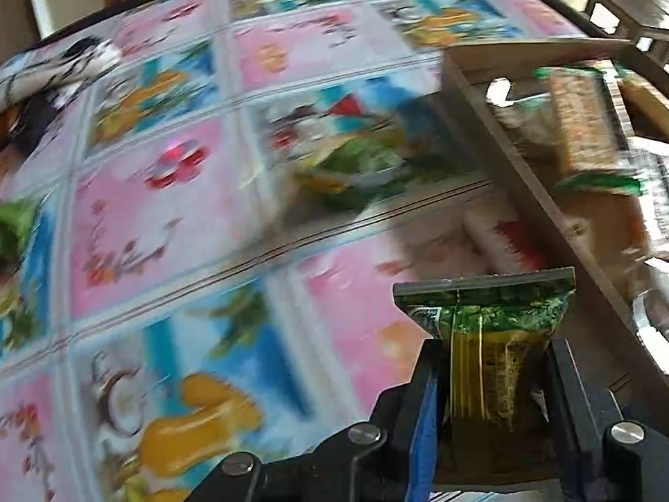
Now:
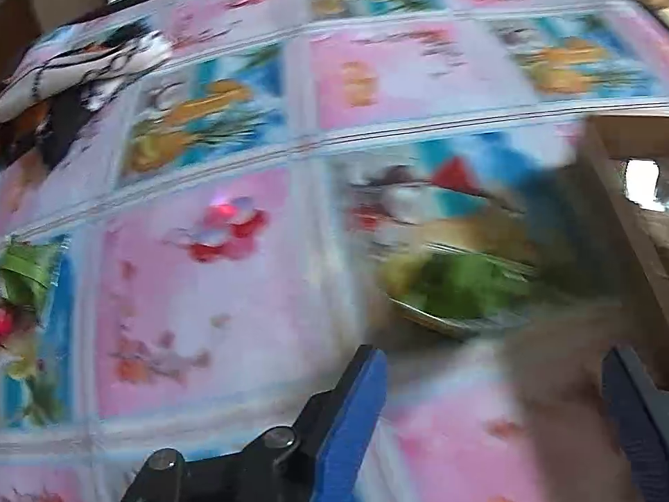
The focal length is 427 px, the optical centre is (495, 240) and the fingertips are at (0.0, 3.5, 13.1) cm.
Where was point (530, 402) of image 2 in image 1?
[414, 246]
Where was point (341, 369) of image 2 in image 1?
[264, 239]
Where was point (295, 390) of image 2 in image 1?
[229, 259]
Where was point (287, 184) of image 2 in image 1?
[222, 128]
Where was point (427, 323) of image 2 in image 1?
[330, 186]
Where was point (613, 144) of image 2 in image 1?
[472, 72]
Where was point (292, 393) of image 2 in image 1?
[227, 261]
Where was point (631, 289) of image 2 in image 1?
[491, 163]
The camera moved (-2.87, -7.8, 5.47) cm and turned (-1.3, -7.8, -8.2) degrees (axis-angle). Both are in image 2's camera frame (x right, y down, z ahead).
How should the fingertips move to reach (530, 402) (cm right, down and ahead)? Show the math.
In image 1: (414, 246)
Lens distortion: small
With the camera's turn undone = (414, 246) rotated by (1.3, 7.8, 8.2) degrees = (474, 229)
Shift in y = 229 - 402 = -173 px
Pixels from centre = 229 - 240 = -11 px
Depth = (focal length * move down - pixels from centre * move ahead) / shift = (427 * (-7.8) - (-11) * 5.47) / (-173) = (-3330.6 - (-60.17)) / (-173) = -3270.43 / (-173) = 18.9 cm
Right of the camera ~ 1.6 cm
Down from the camera ~ 7.6 cm
Offset = (right, down, depth) - fingertips = (1.6, 7.6, 18.9) - (0.0, 3.5, 13.1) = (1.6, 4.1, 5.8) cm
Would the fingertips close on that exact spot? no
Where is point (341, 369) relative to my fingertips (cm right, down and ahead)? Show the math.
In image 1: (264, 239)
Lens distortion: too large to triangulate
Depth by eye ~ 17.2 cm
Right of the camera ~ -6.7 cm
Down from the camera ~ 5.6 cm
Offset = (right, down, depth) - fingertips = (-6.7, 5.6, 17.2) - (0.0, 3.5, 13.1) = (-6.7, 2.1, 4.1) cm
Would the fingertips close on that exact spot? no
